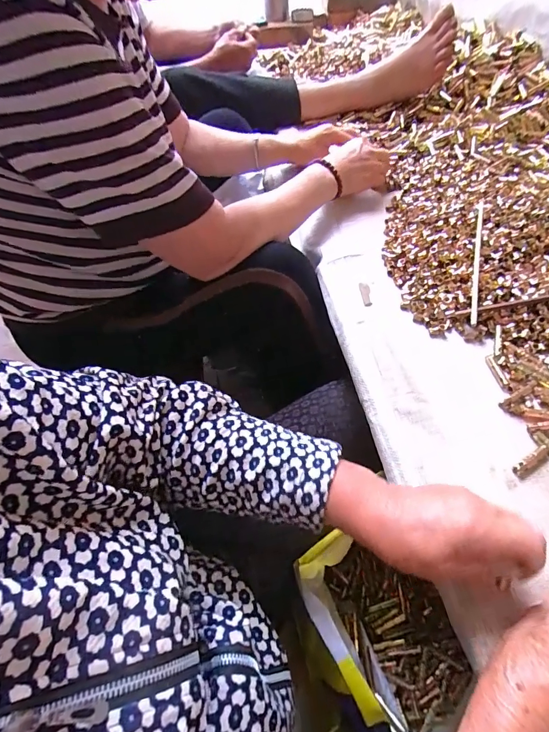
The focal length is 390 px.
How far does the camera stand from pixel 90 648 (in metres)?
0.21

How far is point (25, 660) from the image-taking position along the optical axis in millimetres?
194

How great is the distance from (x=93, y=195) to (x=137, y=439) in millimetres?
283

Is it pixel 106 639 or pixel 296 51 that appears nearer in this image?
pixel 106 639

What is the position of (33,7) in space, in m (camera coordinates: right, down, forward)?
(-0.191, -0.288, 0.322)

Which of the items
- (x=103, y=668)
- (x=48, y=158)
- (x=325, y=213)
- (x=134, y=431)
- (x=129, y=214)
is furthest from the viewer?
(x=325, y=213)

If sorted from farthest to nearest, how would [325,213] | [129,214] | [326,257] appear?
1. [325,213]
2. [326,257]
3. [129,214]

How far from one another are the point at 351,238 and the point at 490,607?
48.5cm

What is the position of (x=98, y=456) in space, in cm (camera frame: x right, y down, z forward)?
(-12.1, 6.2, 28.9)

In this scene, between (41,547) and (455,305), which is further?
(455,305)

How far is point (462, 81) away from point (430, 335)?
764mm

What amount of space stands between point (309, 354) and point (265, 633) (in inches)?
13.79

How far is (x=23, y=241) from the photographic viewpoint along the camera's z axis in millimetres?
495

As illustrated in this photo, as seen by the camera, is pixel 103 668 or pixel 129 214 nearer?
pixel 103 668

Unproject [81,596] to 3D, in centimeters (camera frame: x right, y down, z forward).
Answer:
(-9.6, 11.6, 21.3)

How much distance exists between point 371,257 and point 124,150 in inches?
13.07

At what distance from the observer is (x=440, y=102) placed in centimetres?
82.2

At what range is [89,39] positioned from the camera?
0.35 metres

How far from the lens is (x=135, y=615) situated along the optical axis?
22.9 cm

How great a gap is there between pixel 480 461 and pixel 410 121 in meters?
0.79

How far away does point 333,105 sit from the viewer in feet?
2.87

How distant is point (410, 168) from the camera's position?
0.68 meters

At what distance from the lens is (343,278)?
528 mm
